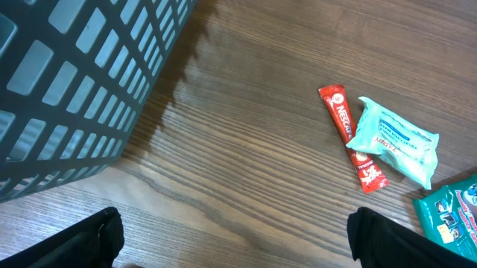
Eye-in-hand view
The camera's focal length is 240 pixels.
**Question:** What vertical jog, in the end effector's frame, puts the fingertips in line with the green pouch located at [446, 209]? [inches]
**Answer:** down by 6.0 inches

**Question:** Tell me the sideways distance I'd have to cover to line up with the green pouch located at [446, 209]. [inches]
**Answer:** right by 10.6 inches

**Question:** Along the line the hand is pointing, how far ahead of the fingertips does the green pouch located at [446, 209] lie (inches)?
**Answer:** approximately 6.6 inches

